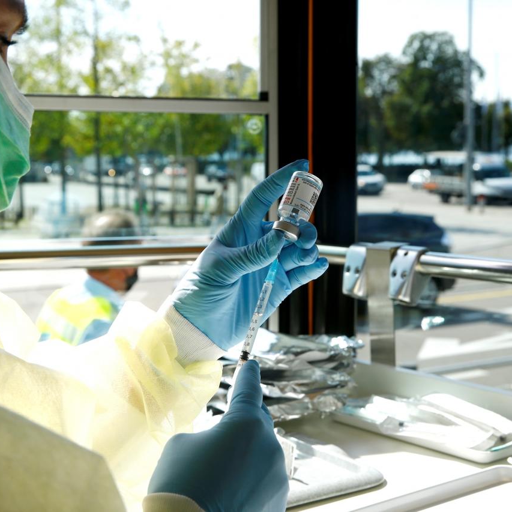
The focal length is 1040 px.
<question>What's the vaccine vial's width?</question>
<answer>Somewhere near 27 mm.</answer>
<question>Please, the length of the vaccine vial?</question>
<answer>close to 53 mm</answer>
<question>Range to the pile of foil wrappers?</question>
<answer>About 1035 mm from the camera.</answer>
